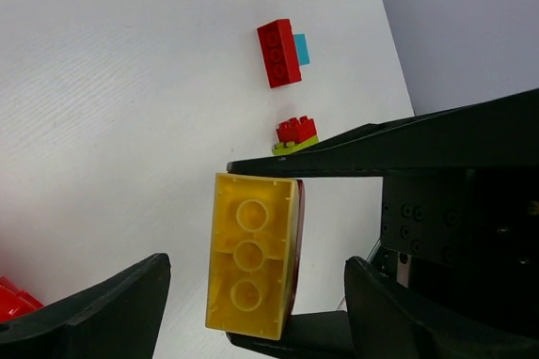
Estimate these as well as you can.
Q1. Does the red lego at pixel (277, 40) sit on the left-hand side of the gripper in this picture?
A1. Nope.

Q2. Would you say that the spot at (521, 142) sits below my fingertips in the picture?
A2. Nope.

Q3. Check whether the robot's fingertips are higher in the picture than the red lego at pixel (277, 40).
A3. Nope.

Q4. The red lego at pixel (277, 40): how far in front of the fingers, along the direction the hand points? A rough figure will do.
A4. 30 cm forward.

